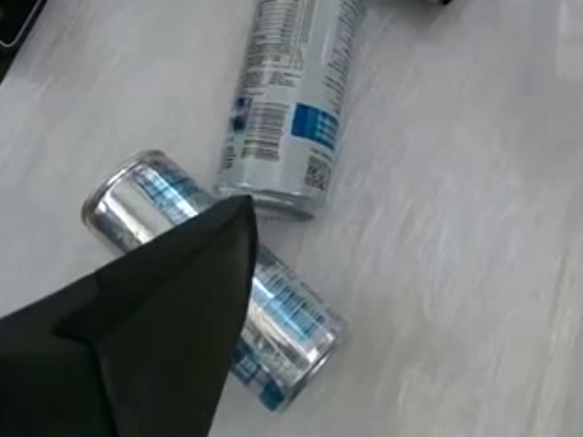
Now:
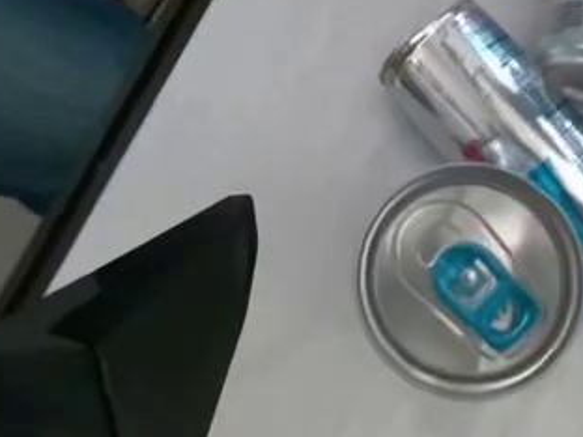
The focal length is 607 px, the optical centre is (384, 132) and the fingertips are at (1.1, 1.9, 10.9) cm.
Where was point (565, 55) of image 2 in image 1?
[227, 191]
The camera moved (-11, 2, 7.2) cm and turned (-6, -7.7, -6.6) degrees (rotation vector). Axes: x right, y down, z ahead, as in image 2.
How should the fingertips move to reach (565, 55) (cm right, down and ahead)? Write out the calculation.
Same point in image 1: (227, 191)
Lens distortion: small
With the camera's turn undone = (227, 191) rotated by (6, 7.7, 6.6) degrees = (310, 113)
Disparity in x = 310 - 565 = -255 px
Pixels from centre = 310 - 384 = -74 px
Depth = (focal length * move right - pixels from centre * move ahead) / disparity = (607 * (-11) - (-74) * 7.2) / (-255) = (-6677 - (-532.8)) / (-255) = -6144.2 / (-255) = 24.1 cm
Right of the camera = (x - centre x) * depth / focal length = (565 - 384) * 24.1 / 607 = 7.2 cm
Down from the camera = (y - centre y) * depth / focal length = (55 - 132) * 24.1 / 607 = -3.1 cm
From the fingertips = (right, down, depth) - fingertips = (7.2, -3.1, 24.1) - (1.1, 1.9, 10.9) = (6.1, -5.0, 13.2) cm
Would closing now pinch that exact spot? no
